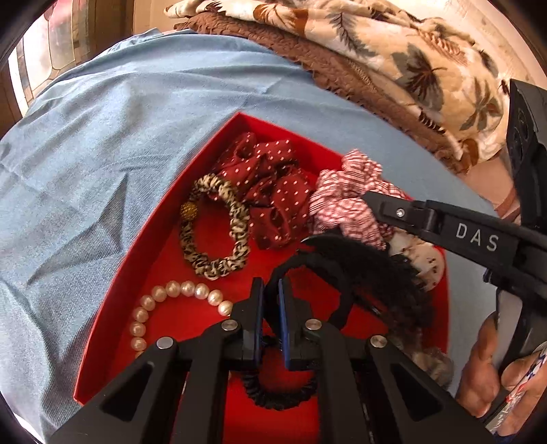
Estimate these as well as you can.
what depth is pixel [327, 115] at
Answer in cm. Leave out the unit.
26.8
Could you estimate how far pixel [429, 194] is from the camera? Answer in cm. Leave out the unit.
26.0
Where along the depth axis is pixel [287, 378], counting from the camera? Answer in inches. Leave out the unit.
4.1
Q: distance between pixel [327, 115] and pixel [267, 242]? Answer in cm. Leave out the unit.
23.9
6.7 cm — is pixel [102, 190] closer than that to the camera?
no
